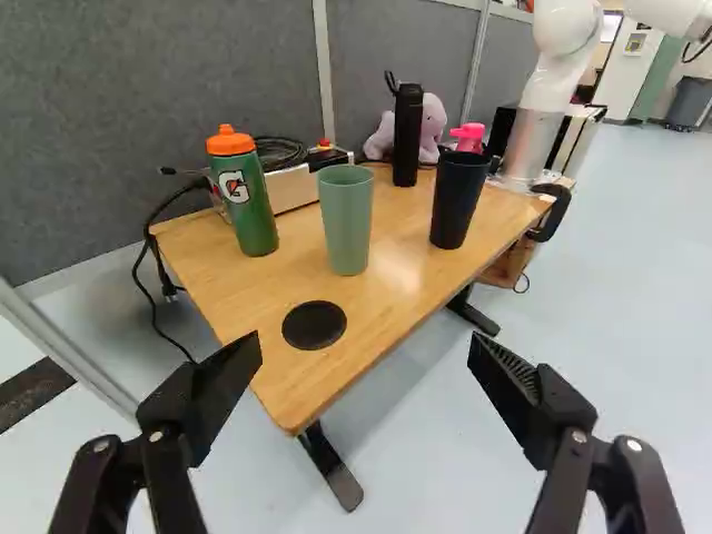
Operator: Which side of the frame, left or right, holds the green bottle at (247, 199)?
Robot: Left
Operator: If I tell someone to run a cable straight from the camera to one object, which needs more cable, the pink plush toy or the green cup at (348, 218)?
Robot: The pink plush toy
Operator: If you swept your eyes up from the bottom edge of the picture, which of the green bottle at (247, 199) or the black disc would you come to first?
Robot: The black disc
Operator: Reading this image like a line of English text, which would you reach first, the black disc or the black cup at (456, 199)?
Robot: The black disc
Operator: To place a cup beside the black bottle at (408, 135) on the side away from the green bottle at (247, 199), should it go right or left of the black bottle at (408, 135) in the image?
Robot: Right
